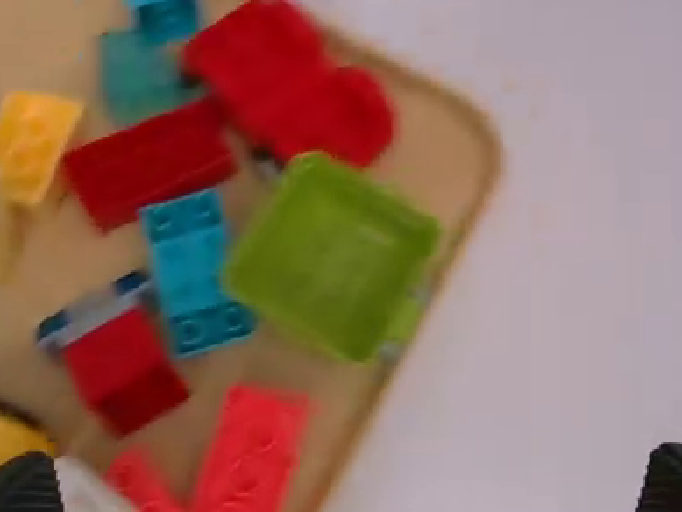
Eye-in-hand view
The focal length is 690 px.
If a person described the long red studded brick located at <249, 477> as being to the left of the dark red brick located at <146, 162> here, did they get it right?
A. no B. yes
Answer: A.
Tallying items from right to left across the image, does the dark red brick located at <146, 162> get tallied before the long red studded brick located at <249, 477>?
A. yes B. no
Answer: B.
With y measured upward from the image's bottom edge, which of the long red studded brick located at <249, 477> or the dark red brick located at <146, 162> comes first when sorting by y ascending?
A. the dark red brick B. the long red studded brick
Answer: B.
